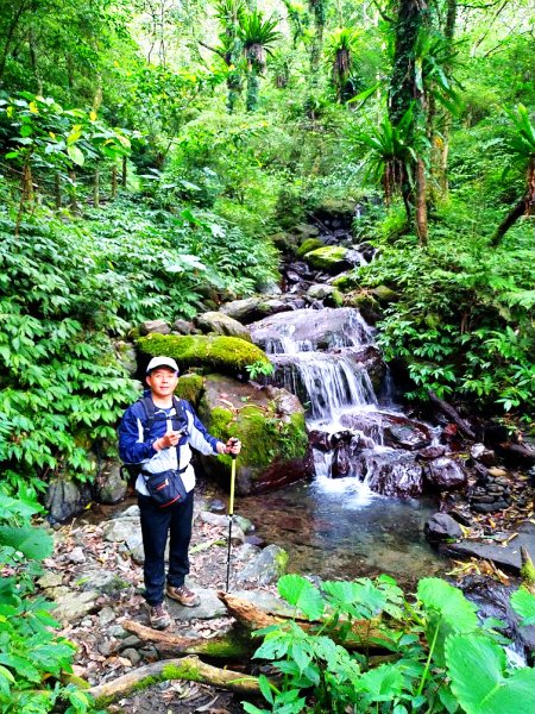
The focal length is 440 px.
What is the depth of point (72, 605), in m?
3.31
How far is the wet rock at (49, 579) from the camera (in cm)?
361.9
